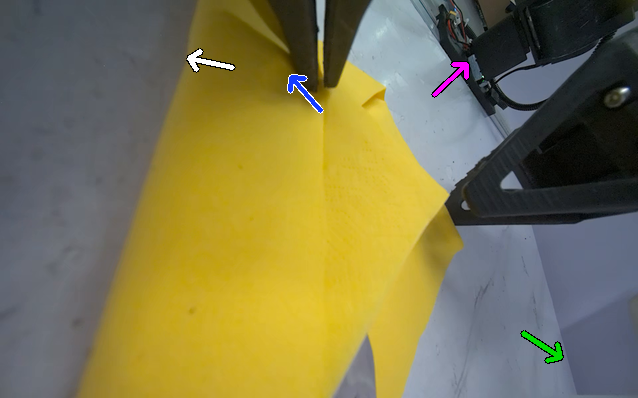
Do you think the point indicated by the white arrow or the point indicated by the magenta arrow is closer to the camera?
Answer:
The point indicated by the white arrow
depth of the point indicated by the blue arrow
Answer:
8.5 centimetres
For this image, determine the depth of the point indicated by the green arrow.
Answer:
35.0 centimetres
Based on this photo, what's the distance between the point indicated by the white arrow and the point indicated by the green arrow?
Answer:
56.7 centimetres
